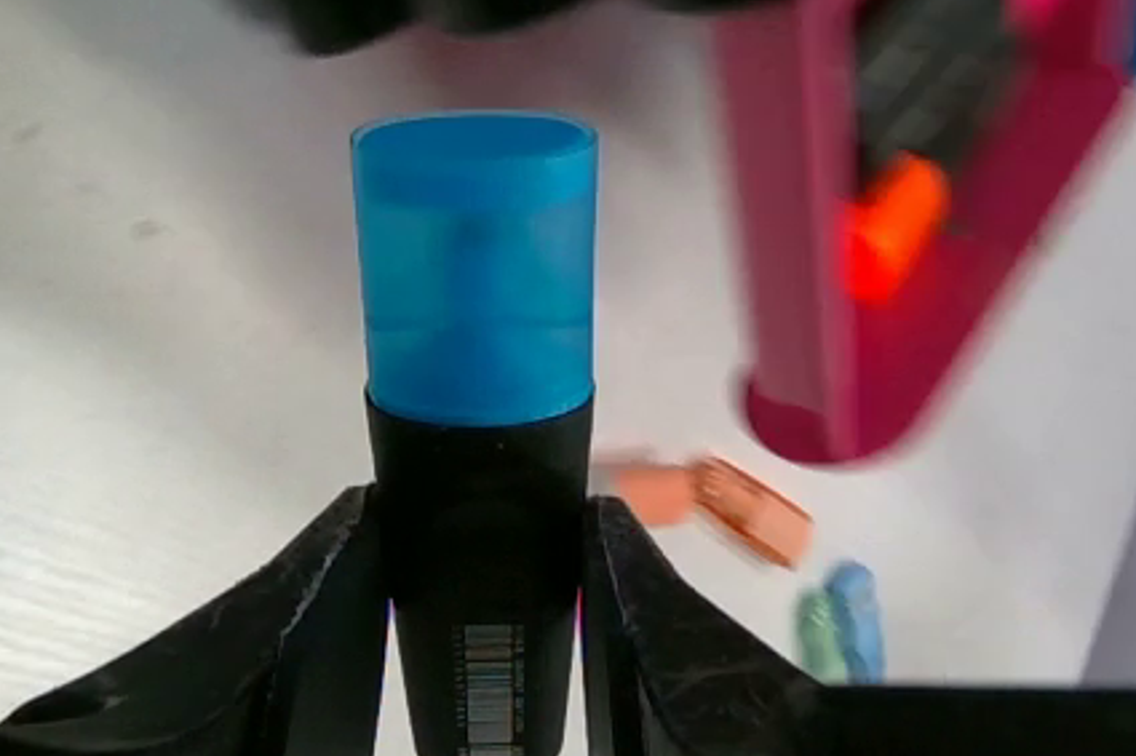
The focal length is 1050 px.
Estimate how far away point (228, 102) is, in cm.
26.7
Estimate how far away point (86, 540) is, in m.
0.264
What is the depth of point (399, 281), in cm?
11.5
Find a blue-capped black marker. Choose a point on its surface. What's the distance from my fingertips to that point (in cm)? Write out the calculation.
Where the fingertips would meet: at (487, 513), depth ≈ 14.9 cm
Blue-capped black marker: at (477, 204), depth ≈ 10.8 cm
Forward = object depth − fingertip depth = 10.8 − 14.9 = -4.1 cm
Right of the fingertips ≈ 0.0 cm
Down from the fingertips ≈ -3.6 cm
Distance = √(forward² + right² + down²) = √((-4.1)² + 0.0² + (-3.6)²) = 5.5 cm
